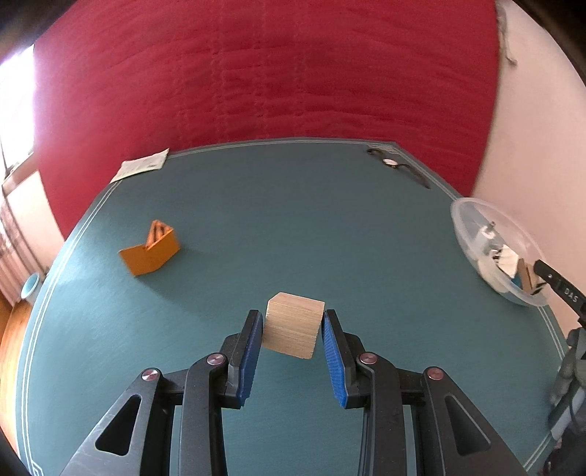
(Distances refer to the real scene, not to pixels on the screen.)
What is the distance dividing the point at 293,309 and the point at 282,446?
0.331 feet

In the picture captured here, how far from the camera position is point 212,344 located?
165 mm

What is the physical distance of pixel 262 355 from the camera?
0.162 metres

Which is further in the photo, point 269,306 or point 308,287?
point 308,287

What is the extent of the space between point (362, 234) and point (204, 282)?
18.7 cm

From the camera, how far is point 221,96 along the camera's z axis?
42.1 centimetres

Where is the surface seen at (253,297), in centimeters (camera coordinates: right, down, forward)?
(-3.7, 3.6, 20.0)

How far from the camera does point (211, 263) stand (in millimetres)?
227

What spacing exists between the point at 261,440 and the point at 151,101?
0.662m

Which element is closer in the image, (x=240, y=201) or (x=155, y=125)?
(x=240, y=201)

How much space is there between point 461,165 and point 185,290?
3.066ft

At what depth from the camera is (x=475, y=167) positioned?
648 millimetres

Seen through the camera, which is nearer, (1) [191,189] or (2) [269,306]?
(2) [269,306]

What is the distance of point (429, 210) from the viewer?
12.39 inches

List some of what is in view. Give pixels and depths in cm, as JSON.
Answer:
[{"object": "paper slip", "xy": [140, 166], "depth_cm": 41.0}, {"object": "pale wooden cube", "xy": [293, 327], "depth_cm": 11.5}, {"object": "teal table", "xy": [256, 219], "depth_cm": 27.9}, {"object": "dark wristwatch", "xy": [397, 166], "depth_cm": 41.9}]

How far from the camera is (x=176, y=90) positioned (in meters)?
0.378

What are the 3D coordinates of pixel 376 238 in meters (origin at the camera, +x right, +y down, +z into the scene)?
(0.098, -0.024, 0.262)

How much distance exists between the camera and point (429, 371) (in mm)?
65
